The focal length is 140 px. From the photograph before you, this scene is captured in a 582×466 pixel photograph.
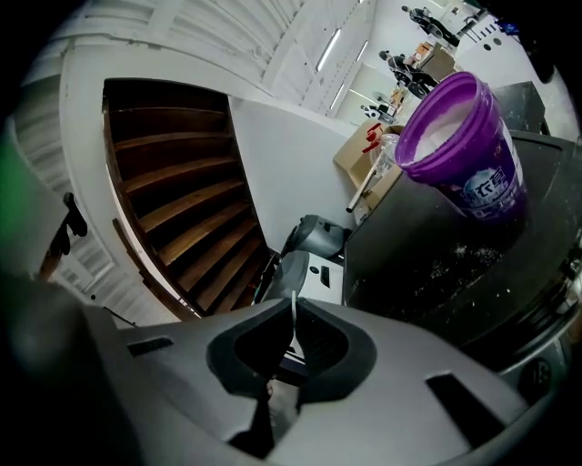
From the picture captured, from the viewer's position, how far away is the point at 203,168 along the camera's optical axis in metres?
1.05

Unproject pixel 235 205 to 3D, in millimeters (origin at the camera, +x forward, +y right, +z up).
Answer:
(1549, -704, 314)

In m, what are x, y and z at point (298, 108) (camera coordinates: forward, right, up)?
(1.467, 0.057, 1.622)

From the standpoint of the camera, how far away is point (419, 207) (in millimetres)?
280

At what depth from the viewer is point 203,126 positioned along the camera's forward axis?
1.03 m

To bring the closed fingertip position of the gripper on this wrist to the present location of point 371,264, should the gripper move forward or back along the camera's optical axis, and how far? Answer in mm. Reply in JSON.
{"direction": "forward", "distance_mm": 270}

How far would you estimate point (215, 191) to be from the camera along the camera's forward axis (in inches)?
47.71

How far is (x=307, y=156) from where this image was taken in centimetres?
133.5

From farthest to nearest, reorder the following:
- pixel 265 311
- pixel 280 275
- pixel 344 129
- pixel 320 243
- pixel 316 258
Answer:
1. pixel 344 129
2. pixel 320 243
3. pixel 316 258
4. pixel 280 275
5. pixel 265 311

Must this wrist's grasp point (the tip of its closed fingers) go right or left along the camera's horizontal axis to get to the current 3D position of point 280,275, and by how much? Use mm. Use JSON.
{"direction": "left", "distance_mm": 55}

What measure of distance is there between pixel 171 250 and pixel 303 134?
158.5cm

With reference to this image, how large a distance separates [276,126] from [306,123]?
0.32 meters

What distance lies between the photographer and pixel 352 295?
38.0 cm

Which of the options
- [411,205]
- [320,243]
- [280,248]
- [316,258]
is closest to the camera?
[411,205]

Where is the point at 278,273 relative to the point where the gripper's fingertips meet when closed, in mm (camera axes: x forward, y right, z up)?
(521, -66, -143)

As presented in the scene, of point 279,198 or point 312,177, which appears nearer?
point 312,177

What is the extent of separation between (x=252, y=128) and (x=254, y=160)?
362 mm

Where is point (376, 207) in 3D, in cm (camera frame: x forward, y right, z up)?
(52.2, 34.4, 10.3)

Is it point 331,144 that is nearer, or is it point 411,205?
point 411,205

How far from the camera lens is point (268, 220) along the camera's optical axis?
6.081 feet

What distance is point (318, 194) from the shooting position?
1.52m

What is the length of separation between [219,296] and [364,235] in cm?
141.7

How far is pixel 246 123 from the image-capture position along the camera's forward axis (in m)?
1.26

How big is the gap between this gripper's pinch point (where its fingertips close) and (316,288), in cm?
52.5

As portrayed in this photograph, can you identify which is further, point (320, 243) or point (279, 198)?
point (279, 198)

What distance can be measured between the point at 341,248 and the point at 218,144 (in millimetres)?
1604

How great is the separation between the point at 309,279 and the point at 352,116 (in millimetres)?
6269
